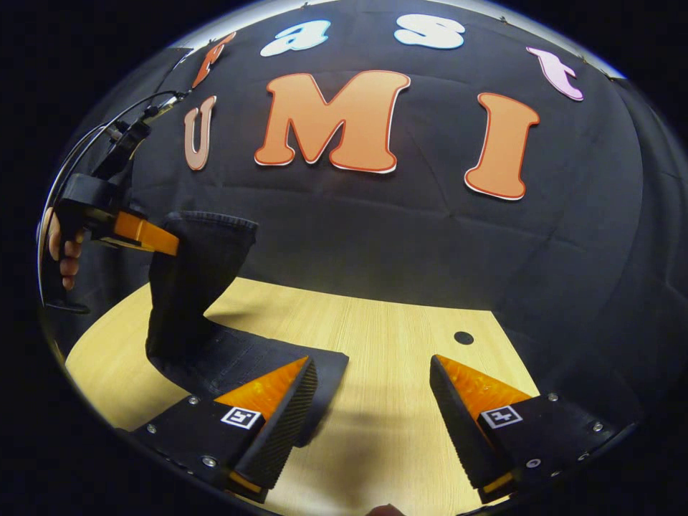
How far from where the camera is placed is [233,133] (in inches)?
19.89

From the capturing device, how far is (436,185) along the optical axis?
18.61 inches

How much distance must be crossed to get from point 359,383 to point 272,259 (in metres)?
0.46

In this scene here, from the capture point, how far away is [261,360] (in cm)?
36.7

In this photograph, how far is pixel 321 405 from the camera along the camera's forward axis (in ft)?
0.95

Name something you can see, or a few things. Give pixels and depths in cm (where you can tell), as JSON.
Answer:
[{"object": "dark jeans", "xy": [197, 287]}, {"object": "wooden table", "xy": [376, 337], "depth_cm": 50.3}]

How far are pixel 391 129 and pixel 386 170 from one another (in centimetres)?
11.3

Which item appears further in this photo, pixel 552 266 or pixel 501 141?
pixel 552 266

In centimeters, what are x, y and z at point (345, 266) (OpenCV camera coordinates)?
(0.5, 2.5, 62.6)

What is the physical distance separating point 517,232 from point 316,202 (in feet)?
1.74

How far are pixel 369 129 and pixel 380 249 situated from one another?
0.34m

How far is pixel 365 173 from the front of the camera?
19.39 inches

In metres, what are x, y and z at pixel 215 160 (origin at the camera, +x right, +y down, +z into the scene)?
(-0.399, -0.333, 0.560)

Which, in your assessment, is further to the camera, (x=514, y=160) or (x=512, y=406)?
(x=514, y=160)

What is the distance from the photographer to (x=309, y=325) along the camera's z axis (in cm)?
53.0

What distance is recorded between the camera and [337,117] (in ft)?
1.43

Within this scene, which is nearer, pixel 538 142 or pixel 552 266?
pixel 538 142

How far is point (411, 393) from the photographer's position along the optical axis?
1.126 ft
